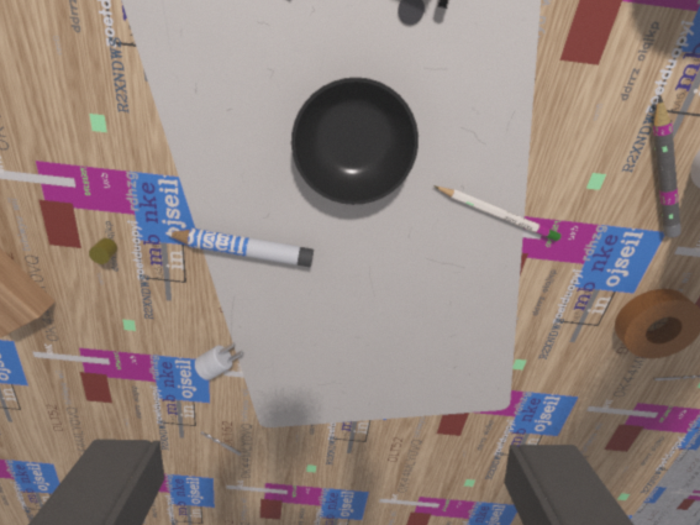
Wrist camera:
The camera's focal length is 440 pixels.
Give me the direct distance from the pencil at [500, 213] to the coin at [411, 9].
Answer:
about 6.8 inches
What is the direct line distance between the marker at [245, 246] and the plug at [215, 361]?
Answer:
about 5.2 inches
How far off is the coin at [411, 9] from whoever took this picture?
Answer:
about 12.0 inches
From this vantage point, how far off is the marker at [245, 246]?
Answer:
about 15.1 inches
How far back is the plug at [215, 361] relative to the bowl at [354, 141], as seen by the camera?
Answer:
about 3.5 inches
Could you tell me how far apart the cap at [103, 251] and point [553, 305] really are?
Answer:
about 16.5 inches
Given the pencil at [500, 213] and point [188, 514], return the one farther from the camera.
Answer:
point [188, 514]
